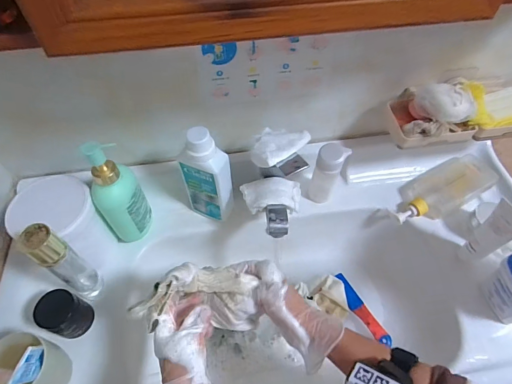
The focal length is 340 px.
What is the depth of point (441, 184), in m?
0.623
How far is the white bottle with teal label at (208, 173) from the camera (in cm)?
56.1
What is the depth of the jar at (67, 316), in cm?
50.9
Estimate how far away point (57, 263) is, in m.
0.470
